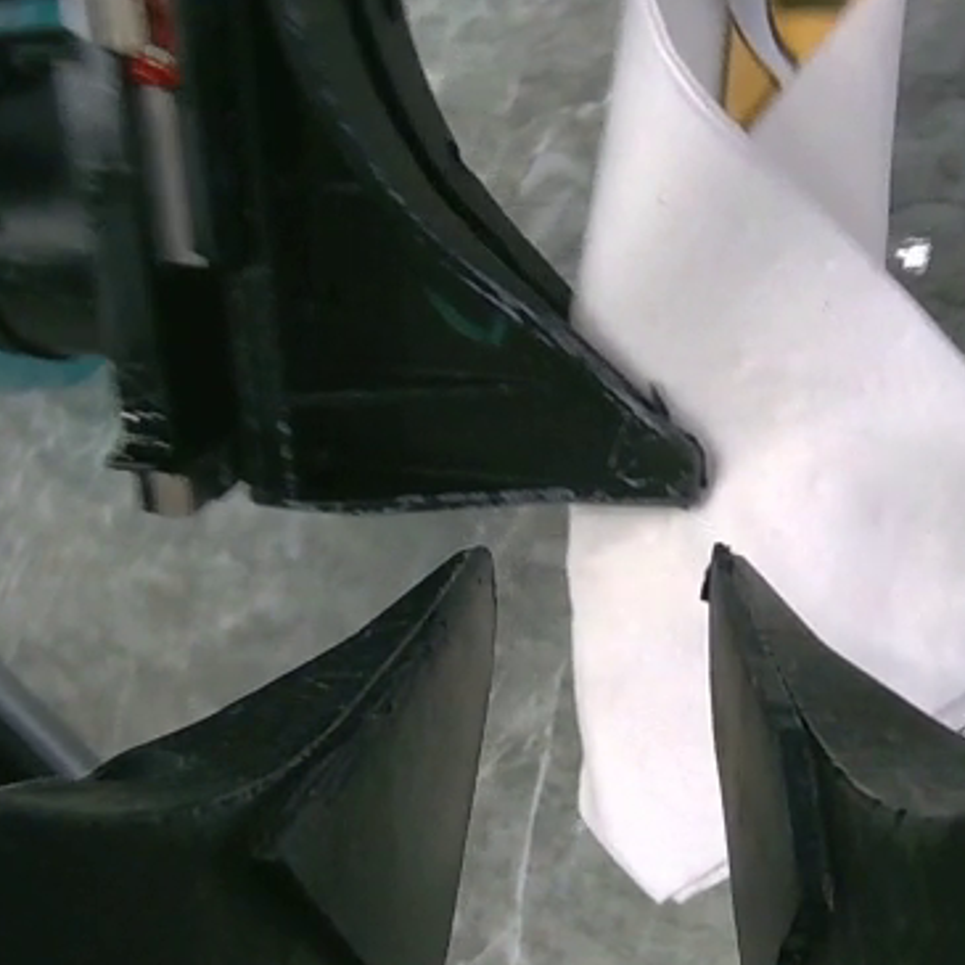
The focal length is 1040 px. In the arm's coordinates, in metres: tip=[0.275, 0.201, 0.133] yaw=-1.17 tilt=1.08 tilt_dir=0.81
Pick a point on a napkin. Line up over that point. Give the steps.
Napkin: pixel (881, 482)
Where the gripper would land: (798, 558)
Offset right in the picture: about 0.016 m
Offset up in the picture: about 0.015 m
Picture right, in the arm's axes = (cos(yaw), sin(yaw)) = (cos(-1.17), sin(-1.17)) = (0.390, -0.921)
Picture up, in the arm's axes = (-sin(yaw), cos(yaw)) = (0.921, 0.390)
Move = offset right * picture right + offset up * picture up = 0.016 * (0.390, -0.921) + 0.015 * (0.921, 0.390) = (0.020, -0.009) m
Target = tip + move = (0.275, 0.201) + (0.020, -0.009) = (0.295, 0.192) m
Length of the move = sqrt(0.020^2 + (-0.009)^2) = 0.022 m
Already lined up (within 0.02 m)? 0.022 >= 0.02, so no
